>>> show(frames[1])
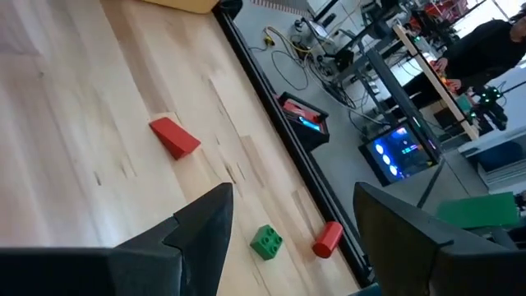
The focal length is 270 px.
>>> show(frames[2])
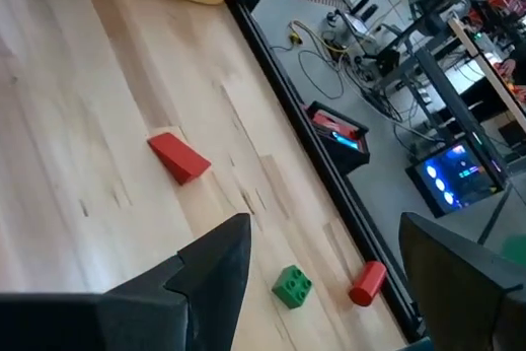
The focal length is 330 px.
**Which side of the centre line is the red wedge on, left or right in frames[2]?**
Left

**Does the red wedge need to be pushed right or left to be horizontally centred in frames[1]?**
Right

